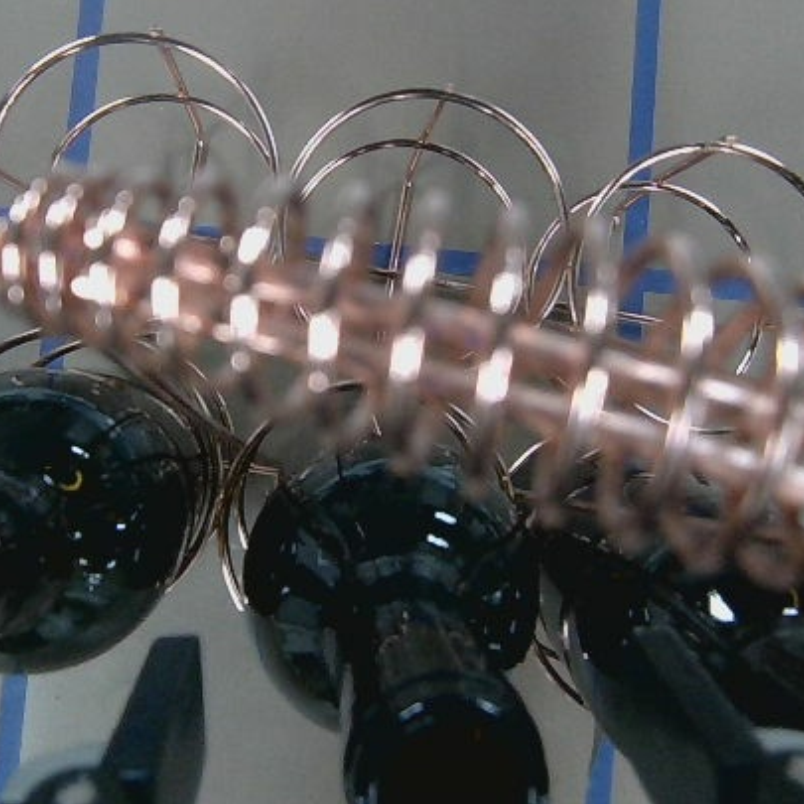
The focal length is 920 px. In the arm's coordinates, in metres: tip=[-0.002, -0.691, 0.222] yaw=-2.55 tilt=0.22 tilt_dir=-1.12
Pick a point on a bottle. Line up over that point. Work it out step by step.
Bottle: pixel (388, 580)
Where the gripper would land: (411, 671)
Gap right in the image ≈ -0.002 m
Gap up in the image ≈ 0.012 m
Image right, in the arm's axes = (cos(yaw), sin(yaw)) = (cos(-2.55), sin(-2.55)) = (-0.830, -0.558)
Image up, in the arm's axes = (-sin(yaw), cos(yaw)) = (0.558, -0.830)
Move = gap right × image right + gap up × image up = -0.002 × (-0.830, -0.558) + 0.012 × (0.558, -0.830) = (0.008, -0.009) m
New position = tip + move = (-0.002, -0.691) + (0.008, -0.009) = (0.006, -0.700) m
Distance to move = √(0.008² + (-0.009)²) = 0.012 m
Already lined up (within 0.02 m)? 0.012 < 0.02, so yes
